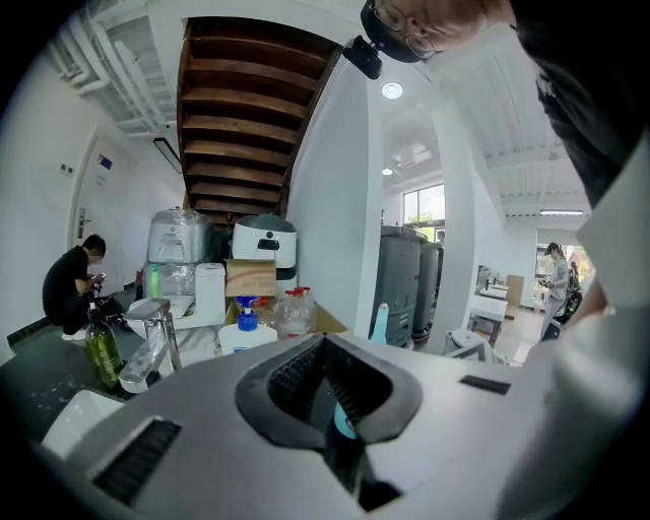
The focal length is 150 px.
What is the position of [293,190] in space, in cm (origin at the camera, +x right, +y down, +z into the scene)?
(-43.5, -94.8, 199.1)

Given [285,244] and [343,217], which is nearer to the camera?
[343,217]

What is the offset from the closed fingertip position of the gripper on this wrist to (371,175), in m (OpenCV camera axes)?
(0.207, -0.439, 0.528)

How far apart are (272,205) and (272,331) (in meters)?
2.14

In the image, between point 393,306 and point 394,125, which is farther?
point 394,125

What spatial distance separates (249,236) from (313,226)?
0.49 m

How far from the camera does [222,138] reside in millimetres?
1132

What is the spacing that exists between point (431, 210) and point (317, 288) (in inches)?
205.67

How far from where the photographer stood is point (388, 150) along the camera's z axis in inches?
170.97

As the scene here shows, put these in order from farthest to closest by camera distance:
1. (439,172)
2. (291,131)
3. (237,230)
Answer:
(439,172)
(291,131)
(237,230)

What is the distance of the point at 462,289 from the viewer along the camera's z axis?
0.86 meters

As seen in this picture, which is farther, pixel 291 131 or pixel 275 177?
pixel 275 177

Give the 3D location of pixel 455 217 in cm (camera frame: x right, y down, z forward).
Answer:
(98.2, -30.9, 92.4)

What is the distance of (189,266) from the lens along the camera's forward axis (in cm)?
95.5

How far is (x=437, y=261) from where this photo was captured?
4.449 feet

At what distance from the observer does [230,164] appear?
1.41 meters

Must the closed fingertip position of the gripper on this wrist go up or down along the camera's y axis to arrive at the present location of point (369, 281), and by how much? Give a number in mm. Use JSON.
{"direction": "down", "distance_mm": 50}

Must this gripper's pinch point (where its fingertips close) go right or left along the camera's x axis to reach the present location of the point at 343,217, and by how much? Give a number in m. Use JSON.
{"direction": "right", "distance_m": 0.095}

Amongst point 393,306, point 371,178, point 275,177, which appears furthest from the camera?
point 275,177

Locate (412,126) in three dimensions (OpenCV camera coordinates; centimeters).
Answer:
(241.0, -362.6, 305.3)

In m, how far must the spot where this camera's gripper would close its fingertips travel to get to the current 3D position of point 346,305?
0.66

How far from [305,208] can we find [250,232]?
0.59 meters

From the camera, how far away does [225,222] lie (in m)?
1.95

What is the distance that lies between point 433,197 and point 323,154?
16.365ft

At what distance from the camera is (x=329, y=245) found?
0.94m

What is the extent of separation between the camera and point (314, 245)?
1156mm

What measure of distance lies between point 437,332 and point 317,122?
2.30 meters
